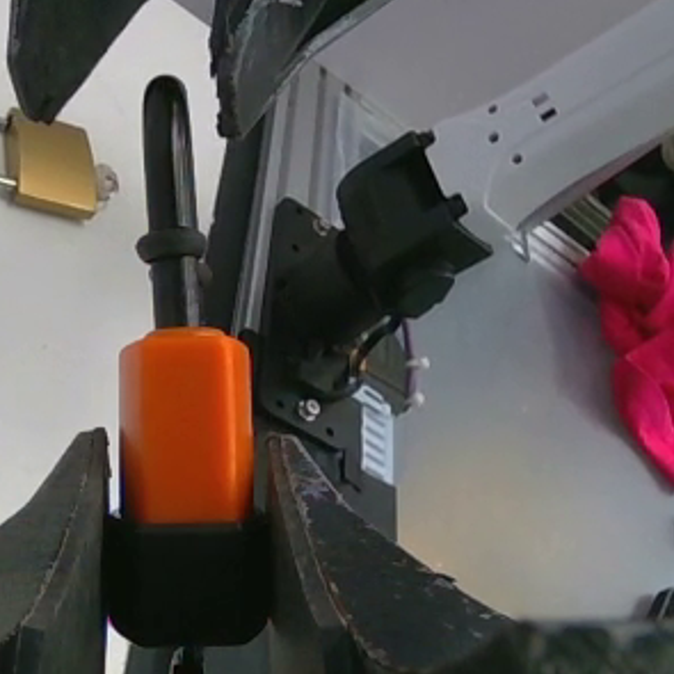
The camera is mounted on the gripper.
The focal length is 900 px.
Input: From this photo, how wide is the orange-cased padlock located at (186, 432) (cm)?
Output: 1.8
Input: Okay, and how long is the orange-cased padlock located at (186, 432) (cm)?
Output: 2.7
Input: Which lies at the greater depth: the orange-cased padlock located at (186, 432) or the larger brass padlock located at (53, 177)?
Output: larger brass padlock
